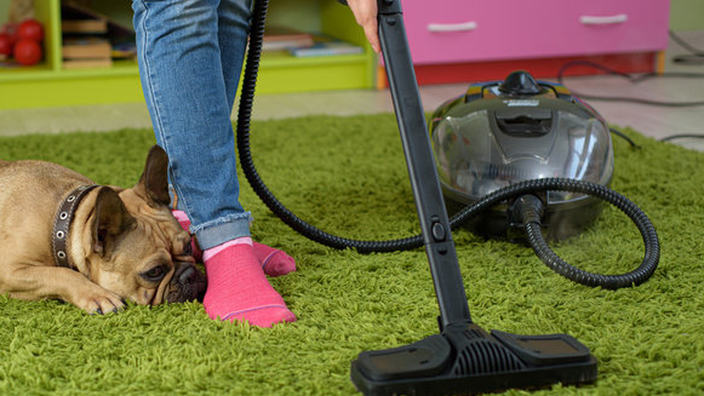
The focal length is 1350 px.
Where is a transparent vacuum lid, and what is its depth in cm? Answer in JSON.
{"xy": [520, 150], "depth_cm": 206.6}
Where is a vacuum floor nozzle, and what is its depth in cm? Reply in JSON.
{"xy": [471, 365], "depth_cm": 155.2}
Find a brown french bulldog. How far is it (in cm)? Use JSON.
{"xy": [39, 228], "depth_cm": 188.0}
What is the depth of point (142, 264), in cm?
183.5
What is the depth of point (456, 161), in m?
2.115
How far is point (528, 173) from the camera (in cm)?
204.7
